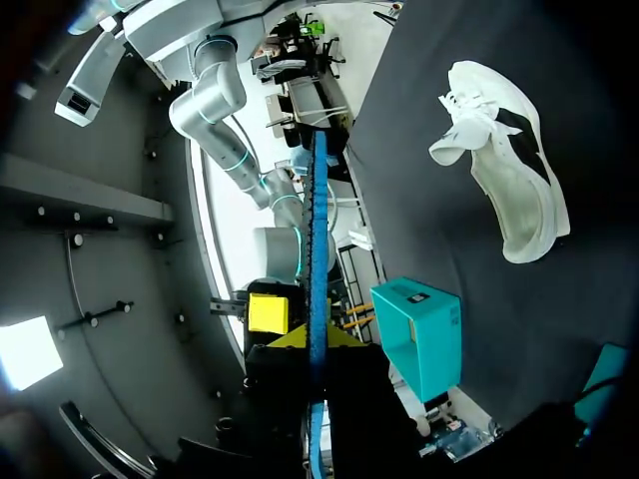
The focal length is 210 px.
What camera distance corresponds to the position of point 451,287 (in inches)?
17.75

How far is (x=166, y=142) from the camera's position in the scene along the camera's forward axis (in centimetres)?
270.3

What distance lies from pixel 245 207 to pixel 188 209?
94.5 cm

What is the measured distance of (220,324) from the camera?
114.41 inches

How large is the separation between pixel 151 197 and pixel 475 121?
12.087 feet

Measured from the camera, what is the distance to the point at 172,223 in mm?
2676

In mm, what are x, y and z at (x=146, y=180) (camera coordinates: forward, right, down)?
(2380, -2695, -1016)

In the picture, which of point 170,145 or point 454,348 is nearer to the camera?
point 454,348

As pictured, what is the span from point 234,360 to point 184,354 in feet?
2.921

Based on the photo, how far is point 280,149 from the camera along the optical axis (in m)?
3.172

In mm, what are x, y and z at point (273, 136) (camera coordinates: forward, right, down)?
(3161, -754, -1827)

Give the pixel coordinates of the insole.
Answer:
(319, 249)

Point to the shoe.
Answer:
(510, 179)

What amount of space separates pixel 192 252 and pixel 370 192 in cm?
293.3

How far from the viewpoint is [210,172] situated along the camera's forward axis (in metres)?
3.158

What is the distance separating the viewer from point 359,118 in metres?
0.695

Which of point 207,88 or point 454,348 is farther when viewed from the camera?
point 454,348

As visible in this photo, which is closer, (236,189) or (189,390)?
(189,390)

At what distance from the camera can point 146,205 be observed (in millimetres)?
2024
